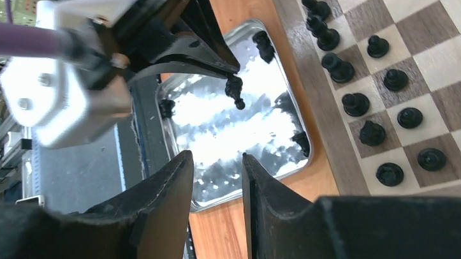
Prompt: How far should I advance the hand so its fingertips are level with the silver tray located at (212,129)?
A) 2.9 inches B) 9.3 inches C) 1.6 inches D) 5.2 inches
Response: D)

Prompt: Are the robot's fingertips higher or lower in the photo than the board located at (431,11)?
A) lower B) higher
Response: A)

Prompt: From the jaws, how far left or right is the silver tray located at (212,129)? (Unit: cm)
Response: Left 1.3 centimeters.

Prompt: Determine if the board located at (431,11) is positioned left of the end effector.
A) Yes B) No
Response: B)

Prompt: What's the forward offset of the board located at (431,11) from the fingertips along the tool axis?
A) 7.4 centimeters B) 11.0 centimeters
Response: B)

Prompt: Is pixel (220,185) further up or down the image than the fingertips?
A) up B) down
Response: B)

